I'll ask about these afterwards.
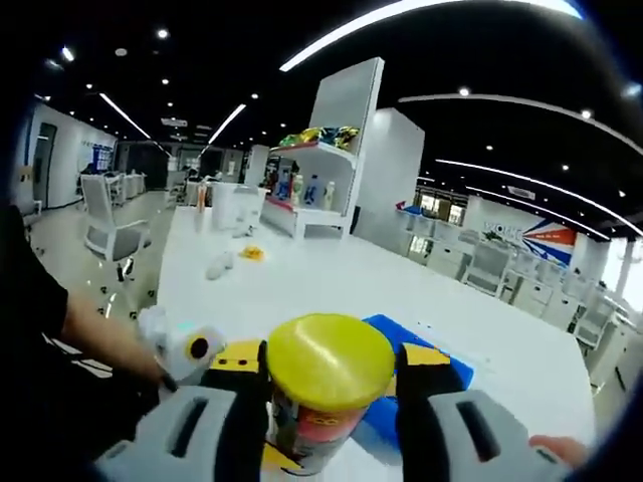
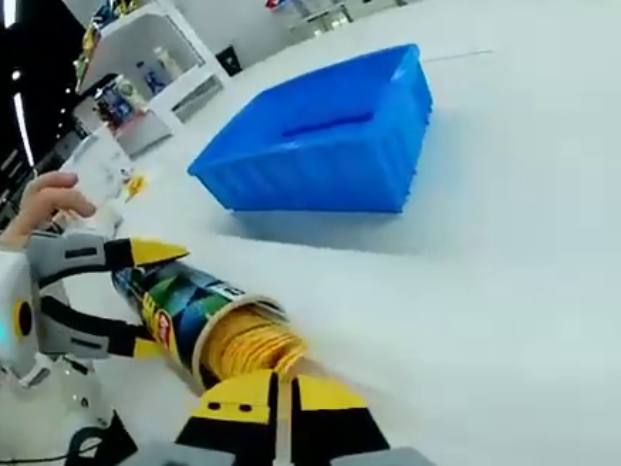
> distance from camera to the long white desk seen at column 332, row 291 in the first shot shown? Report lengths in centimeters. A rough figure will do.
62cm.
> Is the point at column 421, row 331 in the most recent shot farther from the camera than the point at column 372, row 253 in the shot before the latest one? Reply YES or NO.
NO.
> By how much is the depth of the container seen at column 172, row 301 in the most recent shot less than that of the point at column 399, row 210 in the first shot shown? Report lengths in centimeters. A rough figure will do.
259cm.
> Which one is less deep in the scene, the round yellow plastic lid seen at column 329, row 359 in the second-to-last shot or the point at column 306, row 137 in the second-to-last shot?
The round yellow plastic lid seen at column 329, row 359 in the second-to-last shot.
